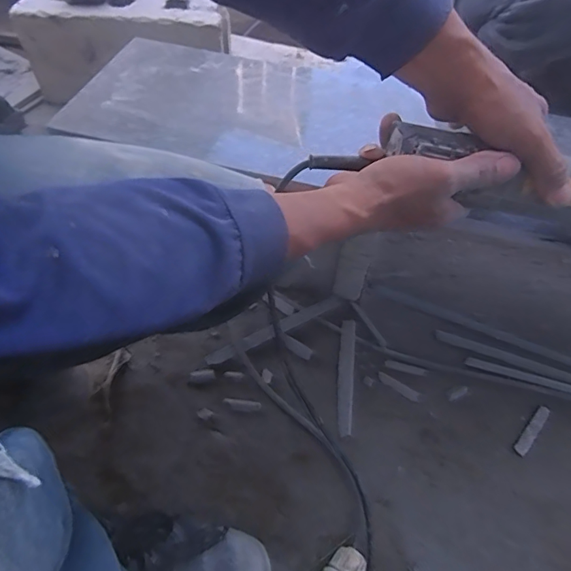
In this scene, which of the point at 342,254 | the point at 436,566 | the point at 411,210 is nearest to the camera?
the point at 411,210

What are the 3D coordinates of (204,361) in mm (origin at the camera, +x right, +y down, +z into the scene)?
(-112, 105, 637)

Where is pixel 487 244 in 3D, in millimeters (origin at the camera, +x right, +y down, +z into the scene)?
(339, -69, 773)

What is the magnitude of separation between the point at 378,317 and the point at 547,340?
0.823 feet

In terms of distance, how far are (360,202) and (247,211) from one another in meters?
0.091

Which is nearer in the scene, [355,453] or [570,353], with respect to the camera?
[355,453]

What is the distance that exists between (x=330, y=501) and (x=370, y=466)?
0.208 feet

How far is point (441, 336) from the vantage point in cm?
66.3

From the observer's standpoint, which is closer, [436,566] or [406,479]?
[436,566]

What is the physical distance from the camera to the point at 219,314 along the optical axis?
0.472 metres

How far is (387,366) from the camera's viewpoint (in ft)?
2.077

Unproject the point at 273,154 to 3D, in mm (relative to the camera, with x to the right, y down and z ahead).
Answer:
(-14, -147, 515)

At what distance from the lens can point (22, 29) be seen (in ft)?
2.944

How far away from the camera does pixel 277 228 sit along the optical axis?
312mm

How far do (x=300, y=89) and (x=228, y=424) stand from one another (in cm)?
43.8

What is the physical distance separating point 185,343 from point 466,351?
39.8cm

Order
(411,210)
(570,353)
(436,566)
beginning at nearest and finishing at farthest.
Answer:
(411,210) → (436,566) → (570,353)

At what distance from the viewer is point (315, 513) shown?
525 mm

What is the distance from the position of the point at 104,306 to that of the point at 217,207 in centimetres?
10.0

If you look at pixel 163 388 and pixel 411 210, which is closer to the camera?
pixel 411 210

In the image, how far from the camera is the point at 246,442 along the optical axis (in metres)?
0.571

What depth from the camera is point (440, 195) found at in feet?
1.123

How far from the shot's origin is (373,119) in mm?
552
